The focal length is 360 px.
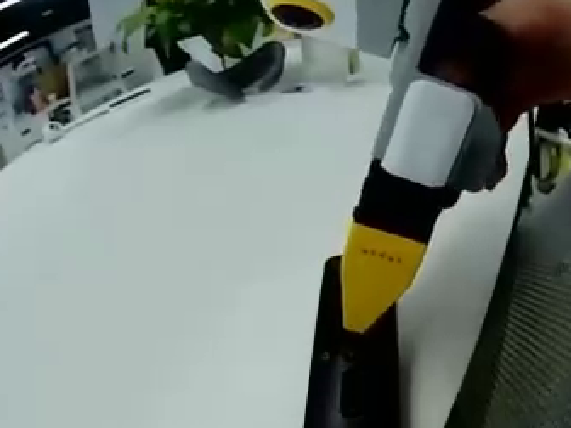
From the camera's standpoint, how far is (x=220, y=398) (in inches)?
5.89

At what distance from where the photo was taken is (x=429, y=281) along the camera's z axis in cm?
18.9

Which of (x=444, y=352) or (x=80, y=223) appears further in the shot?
(x=80, y=223)

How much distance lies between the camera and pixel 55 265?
0.28m

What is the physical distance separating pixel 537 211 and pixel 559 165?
991 millimetres

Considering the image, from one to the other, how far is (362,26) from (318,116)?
328 mm

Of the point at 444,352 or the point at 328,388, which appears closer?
the point at 328,388

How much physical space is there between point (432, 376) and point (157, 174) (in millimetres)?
344

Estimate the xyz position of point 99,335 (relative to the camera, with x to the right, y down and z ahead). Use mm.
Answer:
(-121, 67, 198)

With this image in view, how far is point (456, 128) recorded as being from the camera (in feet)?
0.30

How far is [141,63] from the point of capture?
8.819 ft

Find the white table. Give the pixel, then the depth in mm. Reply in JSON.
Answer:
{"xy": [97, 386], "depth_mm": 166}

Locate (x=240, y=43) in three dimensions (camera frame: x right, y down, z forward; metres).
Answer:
(-0.094, -0.322, 0.616)

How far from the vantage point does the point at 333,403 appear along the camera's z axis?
0.362 ft

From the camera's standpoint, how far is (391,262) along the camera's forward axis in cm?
11.5

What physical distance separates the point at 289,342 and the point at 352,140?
0.26 m

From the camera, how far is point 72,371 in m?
0.18

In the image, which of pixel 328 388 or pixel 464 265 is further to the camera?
pixel 464 265
